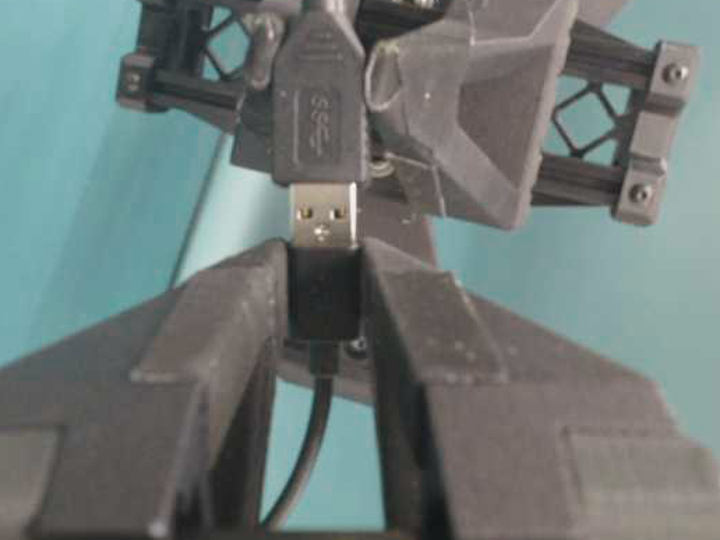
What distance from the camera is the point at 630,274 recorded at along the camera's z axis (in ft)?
2.099

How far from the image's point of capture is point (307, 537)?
74 millimetres

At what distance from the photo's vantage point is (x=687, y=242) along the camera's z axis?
0.622 m

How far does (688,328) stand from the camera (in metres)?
0.616

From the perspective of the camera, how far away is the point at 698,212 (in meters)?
0.620
